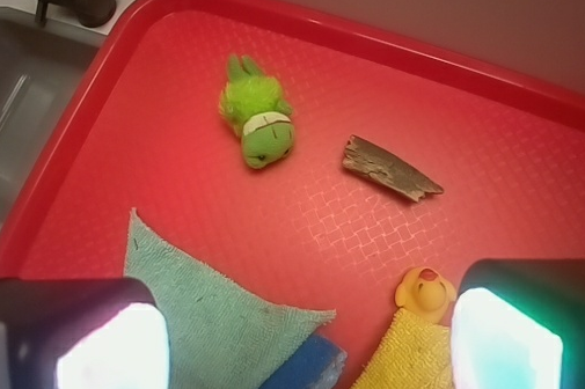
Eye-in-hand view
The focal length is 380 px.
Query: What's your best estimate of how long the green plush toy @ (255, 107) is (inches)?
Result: roughly 3.0in
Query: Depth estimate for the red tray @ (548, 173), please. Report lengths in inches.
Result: roughly 9.8in
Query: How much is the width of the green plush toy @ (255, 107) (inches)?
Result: roughly 1.6in
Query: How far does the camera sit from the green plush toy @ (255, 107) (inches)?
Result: roughly 9.5in
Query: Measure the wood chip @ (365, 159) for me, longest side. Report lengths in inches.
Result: roughly 2.5in
